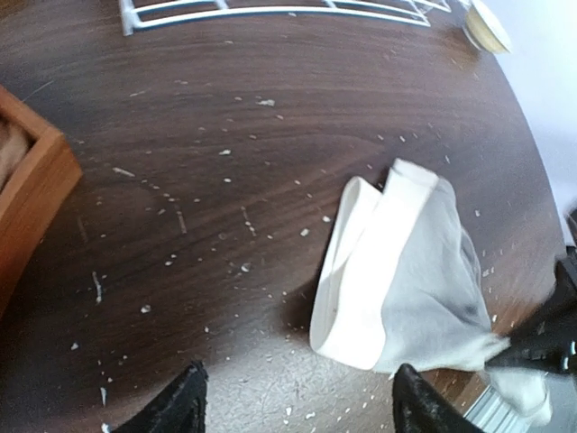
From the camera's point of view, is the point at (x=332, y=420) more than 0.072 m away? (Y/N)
Y
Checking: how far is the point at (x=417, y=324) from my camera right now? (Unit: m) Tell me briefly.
Estimated at 0.191 m.
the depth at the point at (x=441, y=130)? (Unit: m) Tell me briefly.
Depth: 0.288 m.
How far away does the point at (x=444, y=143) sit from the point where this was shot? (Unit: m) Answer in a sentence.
I'd estimate 0.284 m.
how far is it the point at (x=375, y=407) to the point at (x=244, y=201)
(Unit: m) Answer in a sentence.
It's about 0.170 m.
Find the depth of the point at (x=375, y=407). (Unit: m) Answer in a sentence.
That's 0.187 m.
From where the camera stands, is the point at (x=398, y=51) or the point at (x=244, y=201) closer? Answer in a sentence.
I'd say the point at (x=244, y=201).
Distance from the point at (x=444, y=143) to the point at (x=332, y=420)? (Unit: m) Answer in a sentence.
The distance is about 0.275 m.
